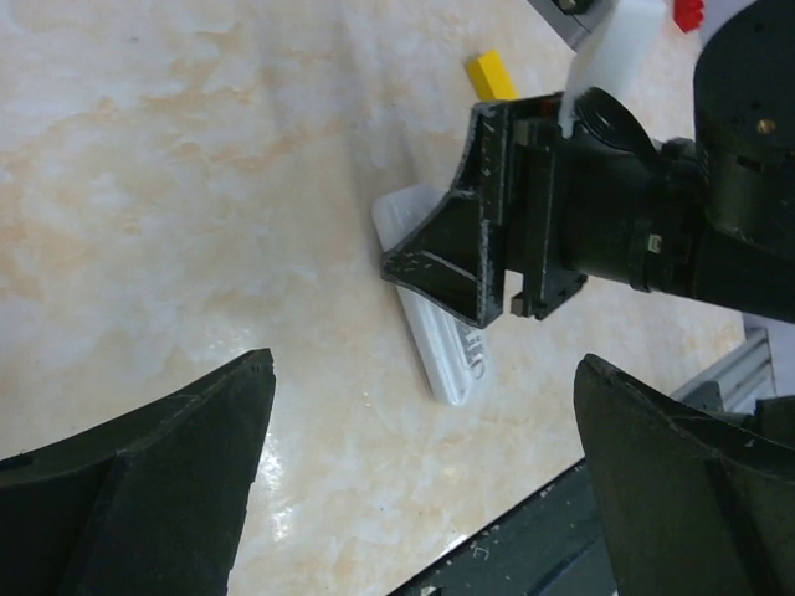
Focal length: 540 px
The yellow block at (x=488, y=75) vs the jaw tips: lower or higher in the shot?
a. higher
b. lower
a. higher
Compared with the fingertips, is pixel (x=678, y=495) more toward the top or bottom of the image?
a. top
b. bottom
b. bottom
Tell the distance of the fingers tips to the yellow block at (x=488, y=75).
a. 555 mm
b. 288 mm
b. 288 mm
